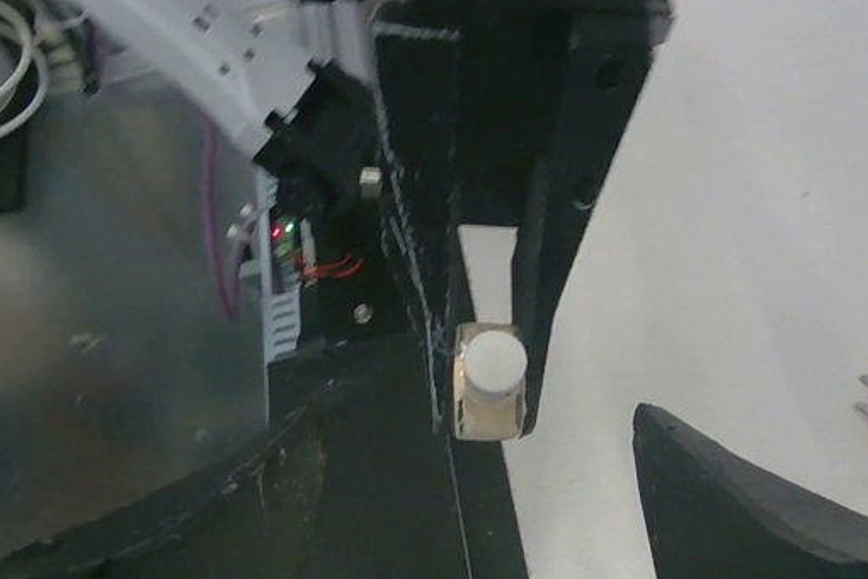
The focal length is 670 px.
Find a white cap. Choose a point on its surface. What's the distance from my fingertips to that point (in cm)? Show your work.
Where the fingertips would meet: at (479, 424), depth ≈ 14.9 cm
White cap: at (496, 361), depth ≈ 16.7 cm
Forward = object depth - fingertip depth = 16.7 - 14.9 = 1.8 cm
Right of the fingertips ≈ 0.4 cm
Down from the fingertips ≈ -1.4 cm
Straight-line distance = sqrt(forward^2 + right^2 + down^2) = sqrt(1.8^2 + 0.4^2 + (-1.4)^2) = 2.3 cm
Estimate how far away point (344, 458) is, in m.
0.467
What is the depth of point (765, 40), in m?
0.588
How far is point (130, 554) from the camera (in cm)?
7.2
